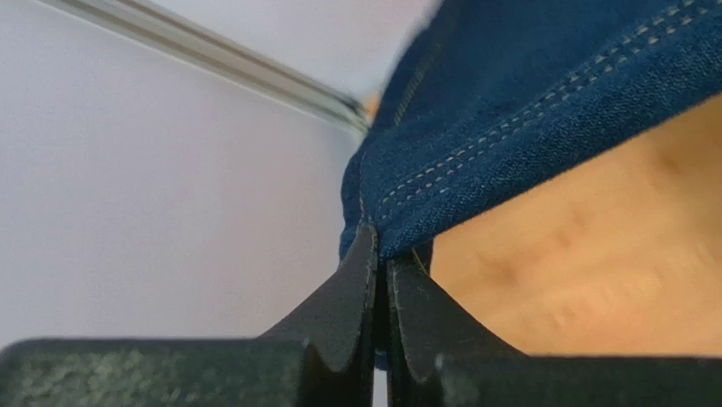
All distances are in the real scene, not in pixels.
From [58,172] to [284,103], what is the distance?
29.9cm

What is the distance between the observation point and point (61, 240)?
411 mm

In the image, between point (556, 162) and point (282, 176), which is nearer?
point (556, 162)

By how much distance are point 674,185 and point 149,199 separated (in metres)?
0.445

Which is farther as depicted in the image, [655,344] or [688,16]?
[655,344]

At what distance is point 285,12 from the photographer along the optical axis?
608 mm

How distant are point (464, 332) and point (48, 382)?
0.195 feet

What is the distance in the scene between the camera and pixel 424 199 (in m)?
0.126

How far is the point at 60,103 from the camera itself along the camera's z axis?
455 millimetres

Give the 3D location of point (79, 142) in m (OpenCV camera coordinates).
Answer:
(-0.226, -0.050, 0.453)

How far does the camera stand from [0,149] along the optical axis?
40.5 cm

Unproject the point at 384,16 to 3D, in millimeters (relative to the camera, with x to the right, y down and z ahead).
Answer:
(28, -222, 645)

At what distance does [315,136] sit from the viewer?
27.26 inches

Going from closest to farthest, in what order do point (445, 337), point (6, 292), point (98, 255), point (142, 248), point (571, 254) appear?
point (445, 337)
point (6, 292)
point (98, 255)
point (142, 248)
point (571, 254)

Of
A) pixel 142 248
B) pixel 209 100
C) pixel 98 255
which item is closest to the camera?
pixel 98 255

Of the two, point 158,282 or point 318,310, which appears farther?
point 158,282

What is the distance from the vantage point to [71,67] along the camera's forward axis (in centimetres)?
47.7

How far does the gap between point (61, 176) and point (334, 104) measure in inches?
14.84

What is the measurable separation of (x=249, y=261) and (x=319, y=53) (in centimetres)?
28.9

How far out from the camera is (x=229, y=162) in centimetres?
56.7

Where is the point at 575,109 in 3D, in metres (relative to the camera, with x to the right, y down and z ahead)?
(0.045, -0.019, 0.112)

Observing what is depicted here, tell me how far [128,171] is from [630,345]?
1.467 feet

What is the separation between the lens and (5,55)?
0.437m
